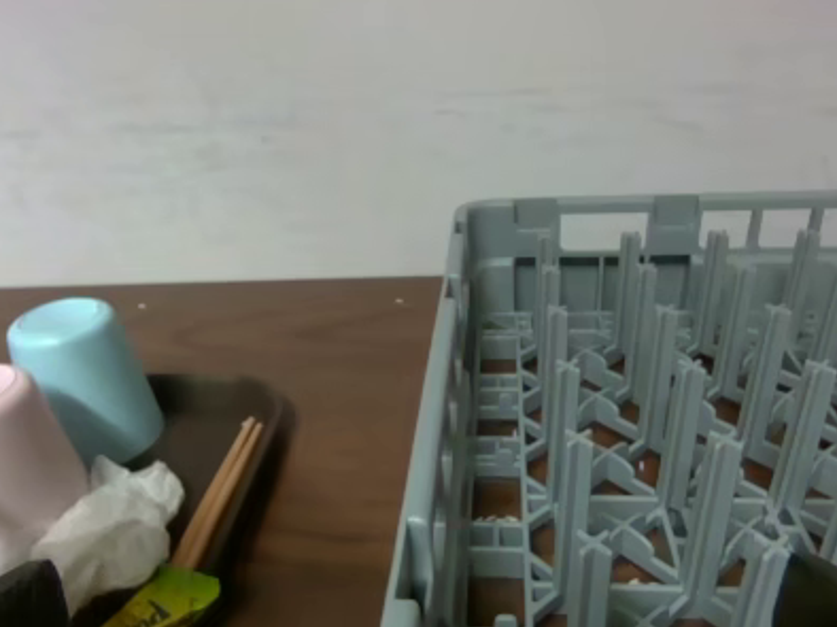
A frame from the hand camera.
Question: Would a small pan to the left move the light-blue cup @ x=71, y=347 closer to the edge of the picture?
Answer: No.

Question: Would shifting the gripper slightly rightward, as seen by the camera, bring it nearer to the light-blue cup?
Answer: No.

